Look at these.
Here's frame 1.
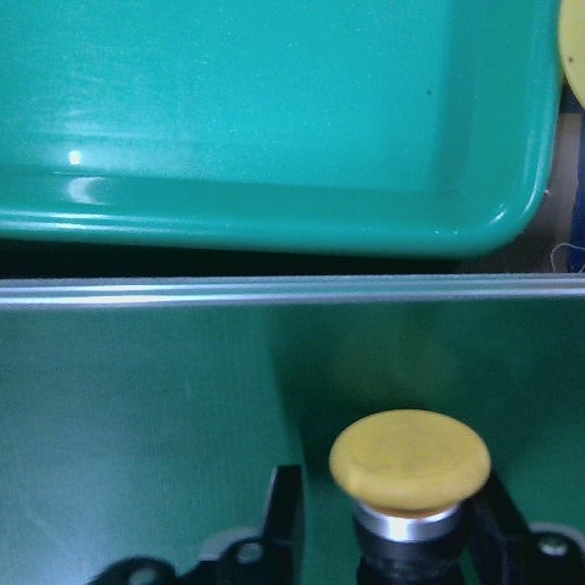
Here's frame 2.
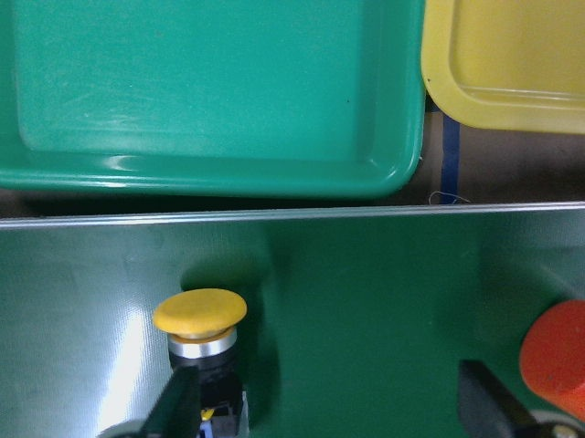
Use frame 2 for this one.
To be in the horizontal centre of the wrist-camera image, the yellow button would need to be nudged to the right.
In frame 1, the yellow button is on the right.
